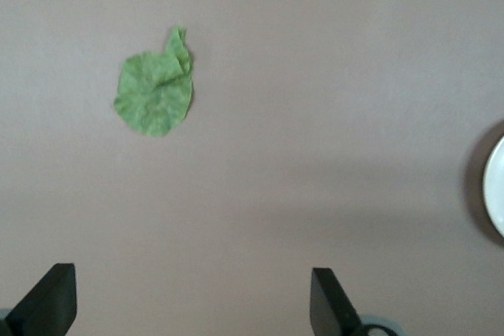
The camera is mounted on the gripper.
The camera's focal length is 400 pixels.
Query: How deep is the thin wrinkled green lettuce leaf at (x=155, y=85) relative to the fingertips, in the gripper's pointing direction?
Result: I'd say 38.0cm.
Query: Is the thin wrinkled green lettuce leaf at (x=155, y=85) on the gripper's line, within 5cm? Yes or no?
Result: no
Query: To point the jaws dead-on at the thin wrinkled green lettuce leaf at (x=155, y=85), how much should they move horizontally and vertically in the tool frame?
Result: The gripper should go 7.5cm to the left and 9.6cm up.
